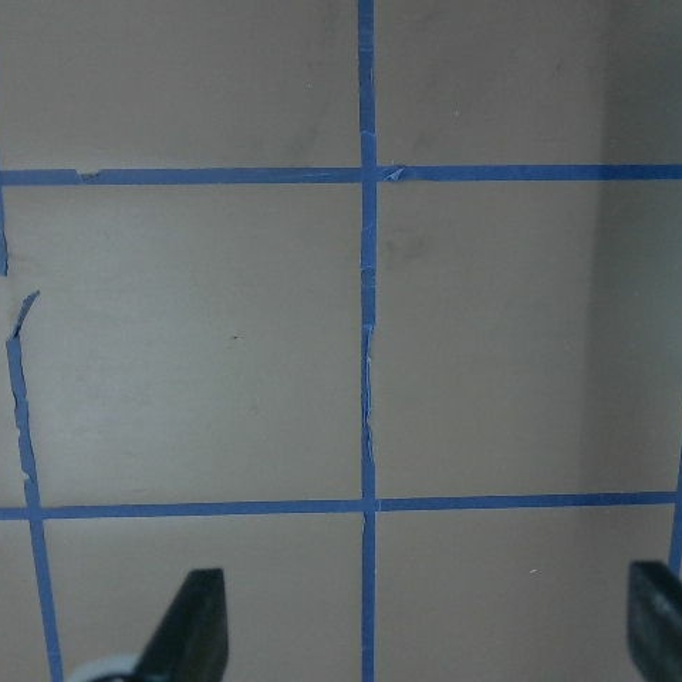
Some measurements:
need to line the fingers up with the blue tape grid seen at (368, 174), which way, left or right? Left, no doubt.
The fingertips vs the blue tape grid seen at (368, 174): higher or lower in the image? The fingertips are lower in the image.
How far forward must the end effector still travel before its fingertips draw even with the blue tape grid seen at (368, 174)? Around 29 centimeters forward.
